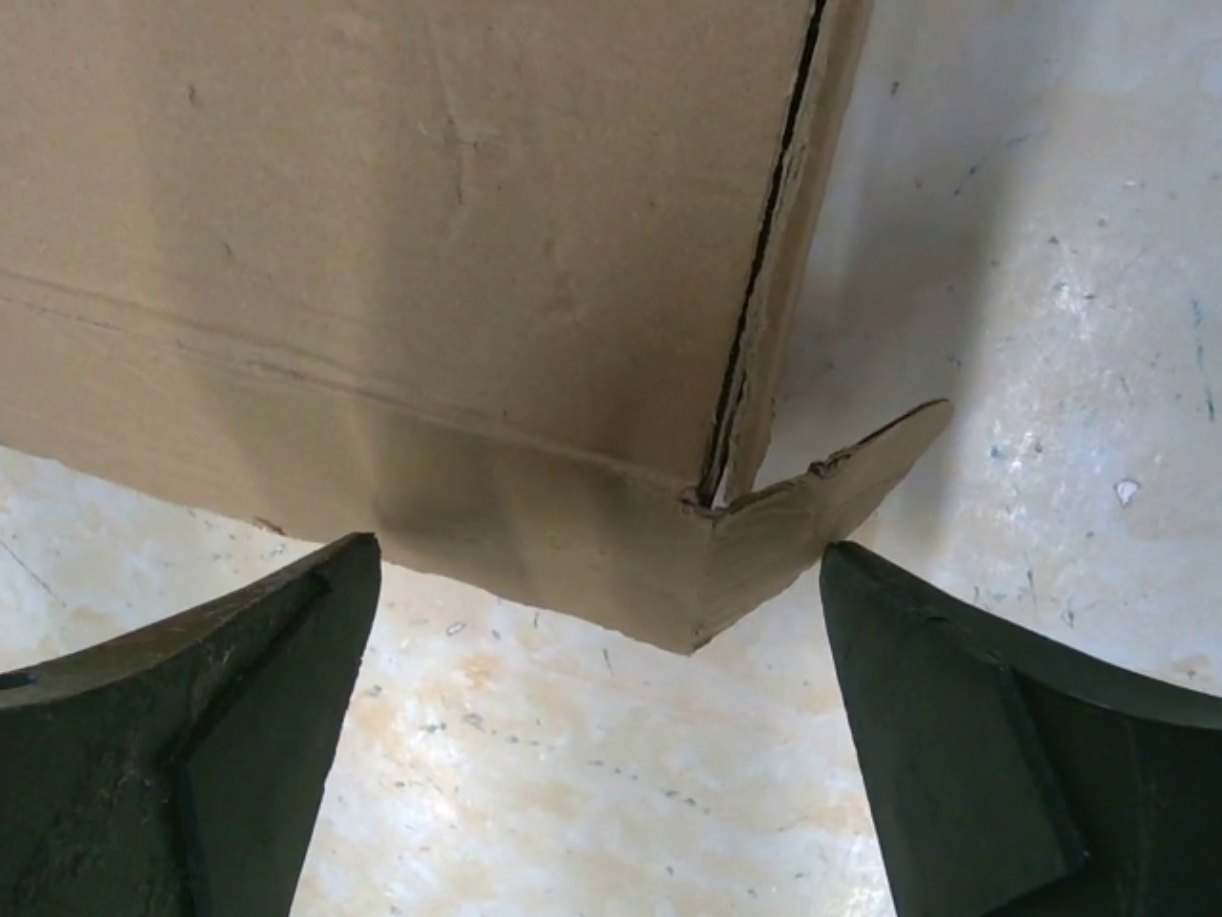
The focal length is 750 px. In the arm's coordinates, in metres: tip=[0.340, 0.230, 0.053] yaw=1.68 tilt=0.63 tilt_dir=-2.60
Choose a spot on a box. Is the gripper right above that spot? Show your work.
Box: at (434, 276)
Spot straight below the gripper: (592, 566)
Gap right in the picture ≈ -0.014 m
Gap up in the picture ≈ 0.057 m
Picture right, in the arm's axes = (cos(yaw), sin(yaw)) = (cos(1.68), sin(1.68)) = (-0.109, 0.994)
Picture up, in the arm's axes = (-sin(yaw), cos(yaw)) = (-0.994, -0.109)
Move = gap right × picture right + gap up × picture up = -0.014 × (-0.109, 0.994) + 0.057 × (-0.994, -0.109) = (-0.055, -0.020) m
Goal = tip + move = (0.340, 0.230) + (-0.055, -0.020) = (0.285, 0.210) m
Distance to move = √((-0.055)² + (-0.020)²) = 0.059 m
Lined up (within 0.02 m)? 0.059 ≥ 0.02, so no
